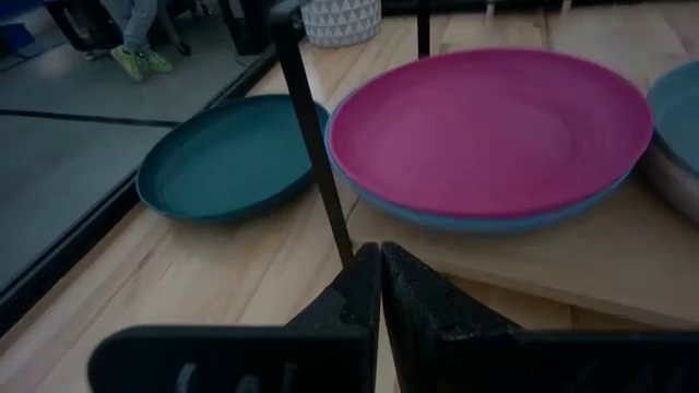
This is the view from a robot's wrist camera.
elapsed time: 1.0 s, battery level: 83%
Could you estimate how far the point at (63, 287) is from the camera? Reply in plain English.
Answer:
Somewhere near 27.7 centimetres.
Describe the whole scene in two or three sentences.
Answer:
Several round, plate-like dishes rest on light wooden surfaces, including a dark teal one on the left and a pink one on top of a blue one near the middle. A thin black post stands between them, and the dark jaws of a gripper show at the bottom. In the background are a patterned white and grey container and the legs of a person wearing bright yellow-green shoes.
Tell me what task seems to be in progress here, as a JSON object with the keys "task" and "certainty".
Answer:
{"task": "handling or sorting plates on a wooden surface", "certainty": "low"}
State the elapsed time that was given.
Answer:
1.0 s
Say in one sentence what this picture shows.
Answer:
A dark gripper is in front of colourful round dishes on a light wooden surface, with a person's legs visible in the background.
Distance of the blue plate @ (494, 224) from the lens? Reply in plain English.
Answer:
17.6 centimetres from the camera.
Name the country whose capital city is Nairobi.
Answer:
Nairobi is the capital of Kenya.
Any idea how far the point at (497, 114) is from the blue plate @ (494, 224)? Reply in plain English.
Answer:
It comes to 12.3 centimetres.
